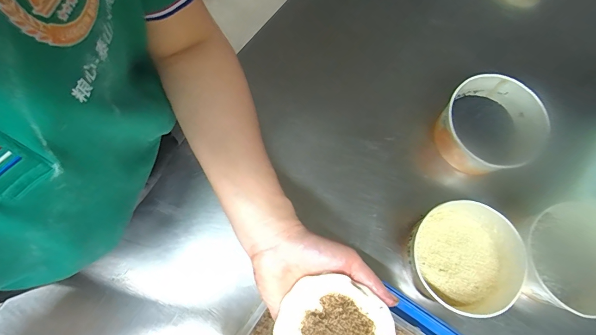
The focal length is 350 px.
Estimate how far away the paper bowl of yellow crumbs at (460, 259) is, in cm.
43.3
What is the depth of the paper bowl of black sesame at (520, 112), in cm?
48.2
